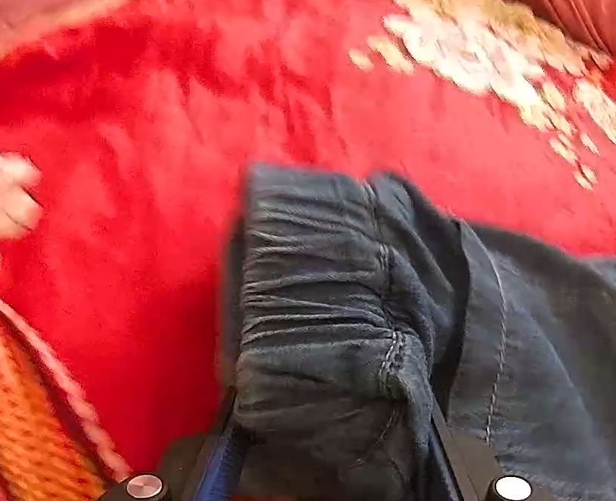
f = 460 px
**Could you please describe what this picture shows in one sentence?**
A gripper with two jaws is at the gathered end of a dark garment, above a bright red cloth with a pale floral pattern in one corner.

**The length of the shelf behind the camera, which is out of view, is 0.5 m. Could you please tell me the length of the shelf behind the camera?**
The shelf behind the camera is 0.5 m long.

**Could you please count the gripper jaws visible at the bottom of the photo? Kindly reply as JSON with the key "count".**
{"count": 2}

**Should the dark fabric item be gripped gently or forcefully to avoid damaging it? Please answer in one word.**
Gently

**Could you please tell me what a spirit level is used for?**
Checking whether a surface is level

**How far off is the surface at 75,83 from whoever took this picture?**
0.238 metres

**Say the depth of the red blanket near 147,111.**
0.231 metres

**With the gathered elastic waistband near 326,290 as zero, what's the depth of the surface at 143,229?**
0.064 metres

**Which of the two, the surface at 290,188 or the surface at 104,206, is further from the camera?**
the surface at 104,206

